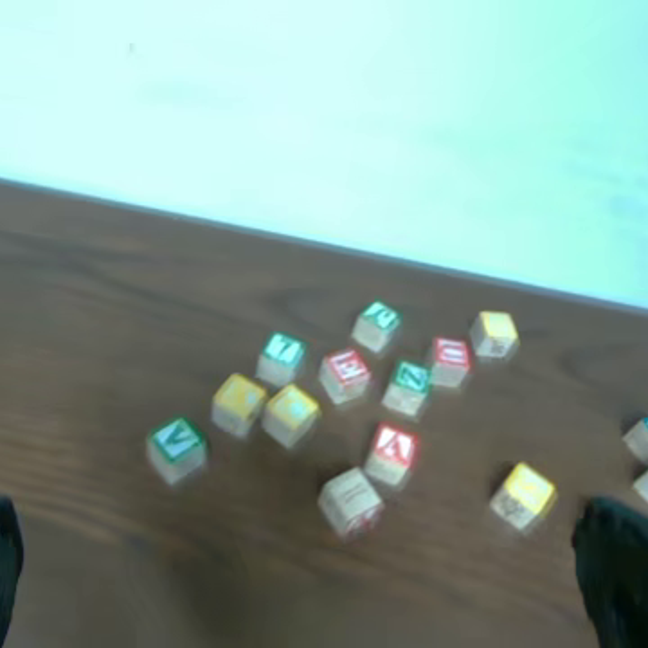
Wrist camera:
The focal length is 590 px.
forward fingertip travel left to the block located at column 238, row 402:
0.30 m
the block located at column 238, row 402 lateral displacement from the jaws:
left by 0.04 m
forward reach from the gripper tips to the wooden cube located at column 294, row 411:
0.30 m
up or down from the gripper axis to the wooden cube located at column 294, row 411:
down
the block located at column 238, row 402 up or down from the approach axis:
down
